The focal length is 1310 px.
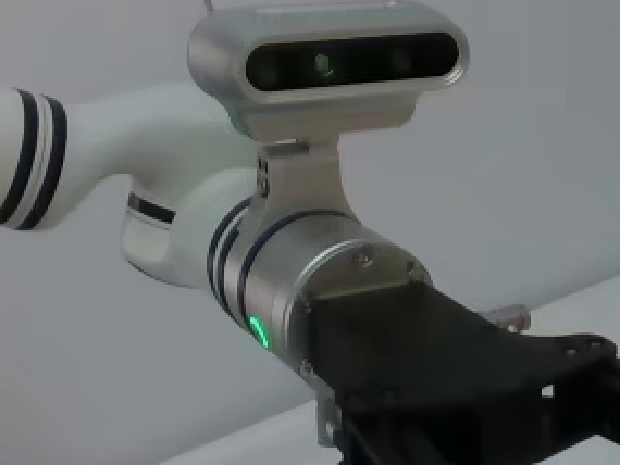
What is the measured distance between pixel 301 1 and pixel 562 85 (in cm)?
19.8

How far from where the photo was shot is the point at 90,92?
89.1cm

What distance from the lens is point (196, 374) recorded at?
0.925 meters

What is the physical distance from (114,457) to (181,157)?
40.6 cm

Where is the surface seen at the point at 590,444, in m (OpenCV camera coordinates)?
(0.146, 0.111, 0.680)

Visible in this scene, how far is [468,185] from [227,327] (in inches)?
7.76

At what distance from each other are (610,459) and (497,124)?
0.342 meters

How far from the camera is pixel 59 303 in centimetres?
90.4

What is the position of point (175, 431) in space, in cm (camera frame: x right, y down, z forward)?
(-9.1, 13.7, 92.6)

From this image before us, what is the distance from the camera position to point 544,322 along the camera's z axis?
915 mm

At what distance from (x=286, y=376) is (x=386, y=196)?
0.145 metres

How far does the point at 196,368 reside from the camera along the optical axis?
3.033 feet

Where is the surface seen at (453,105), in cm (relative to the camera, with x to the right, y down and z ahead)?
(10.1, -9.1, 93.0)

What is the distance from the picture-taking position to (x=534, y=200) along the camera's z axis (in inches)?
37.33

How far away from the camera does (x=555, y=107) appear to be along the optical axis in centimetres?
94.2

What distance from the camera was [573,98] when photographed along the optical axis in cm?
94.3

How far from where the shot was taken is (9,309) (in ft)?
2.948
